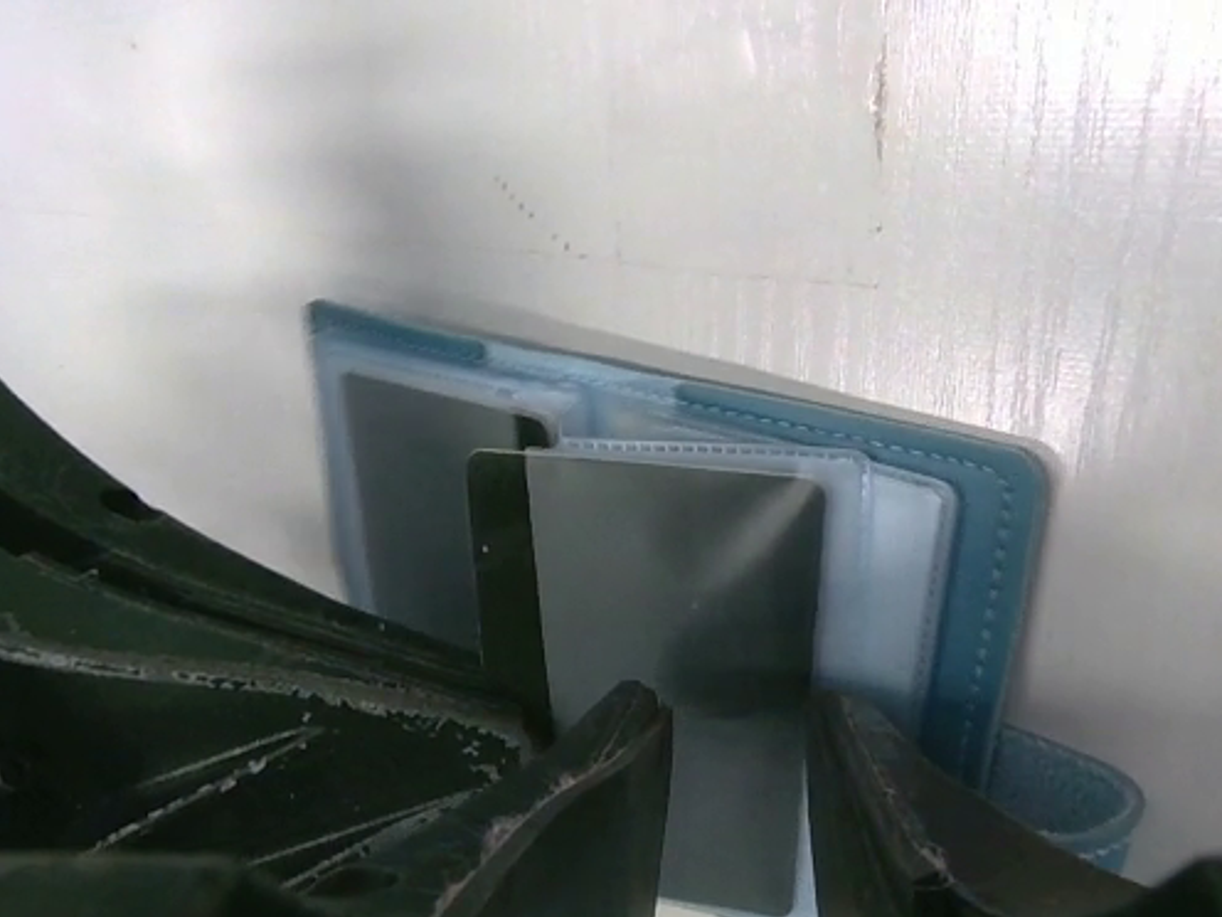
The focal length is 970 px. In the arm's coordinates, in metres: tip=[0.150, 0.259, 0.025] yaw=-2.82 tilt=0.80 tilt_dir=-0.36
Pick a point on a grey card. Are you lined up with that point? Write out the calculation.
Grey card: pixel (668, 578)
Spot straight below the gripper: (756, 693)
Gap right in the image: about -0.014 m
Gap up in the image: about 0.017 m
Image right, in the arm's axes = (cos(yaw), sin(yaw)) = (cos(-2.82), sin(-2.82)) = (-0.949, -0.316)
Image up, in the arm's axes = (-sin(yaw), cos(yaw)) = (0.316, -0.949)
Move = gap right * image right + gap up * image up = -0.014 * (-0.949, -0.316) + 0.017 * (0.316, -0.949) = (0.019, -0.012) m
Target = tip + move = (0.150, 0.259) + (0.019, -0.012) = (0.169, 0.247) m
Length of the move = sqrt(0.019^2 + (-0.012)^2) = 0.022 m
Lined up (within 0.02 m)? 0.022 >= 0.02, so no
